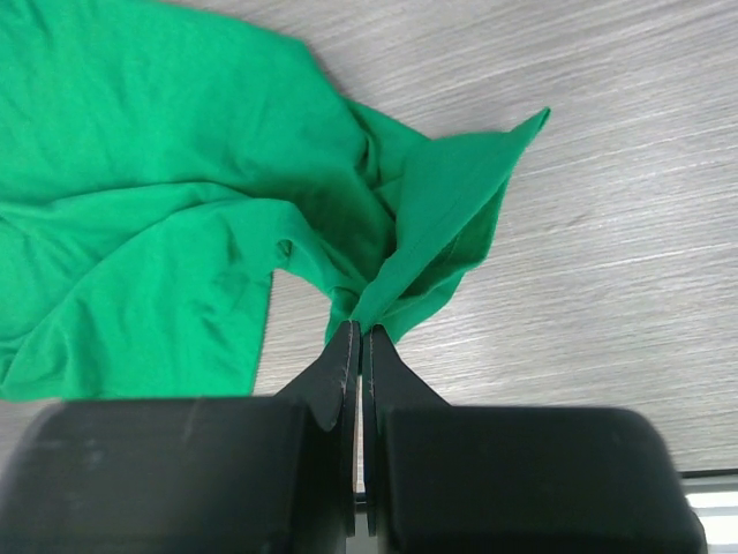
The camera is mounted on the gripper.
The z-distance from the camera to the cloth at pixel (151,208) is 34.2 cm.
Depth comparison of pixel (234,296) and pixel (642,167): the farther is pixel (234,296).
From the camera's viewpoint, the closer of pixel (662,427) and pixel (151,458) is pixel (151,458).
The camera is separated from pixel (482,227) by 26.3 cm.
